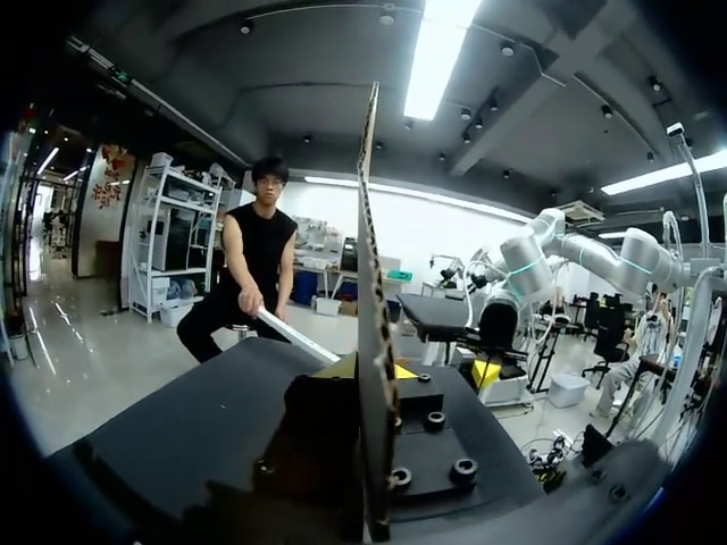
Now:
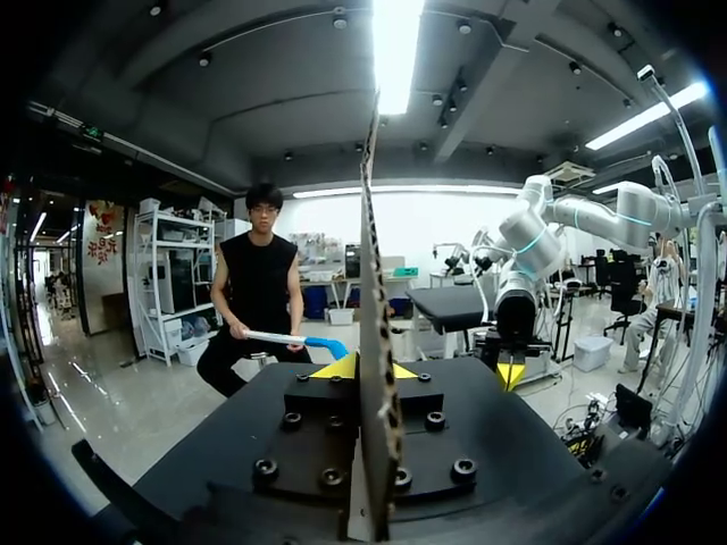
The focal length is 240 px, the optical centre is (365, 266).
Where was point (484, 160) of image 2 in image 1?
[499, 182]
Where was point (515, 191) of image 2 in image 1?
[524, 219]
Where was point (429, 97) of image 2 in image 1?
[458, 109]
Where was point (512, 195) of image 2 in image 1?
[521, 223]
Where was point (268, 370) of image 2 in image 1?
[249, 345]
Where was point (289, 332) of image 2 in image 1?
[274, 309]
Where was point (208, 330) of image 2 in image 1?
[194, 295]
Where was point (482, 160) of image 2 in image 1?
[497, 182]
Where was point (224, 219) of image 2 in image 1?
[232, 188]
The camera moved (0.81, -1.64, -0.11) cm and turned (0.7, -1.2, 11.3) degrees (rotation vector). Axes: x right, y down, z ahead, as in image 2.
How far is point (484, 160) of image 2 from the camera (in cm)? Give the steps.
In image 1: (499, 182)
Lens distortion: too large to triangulate
Depth: about 444.2 cm
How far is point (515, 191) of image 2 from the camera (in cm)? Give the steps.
In image 1: (524, 219)
Lens distortion: too large to triangulate
Depth: about 482.9 cm
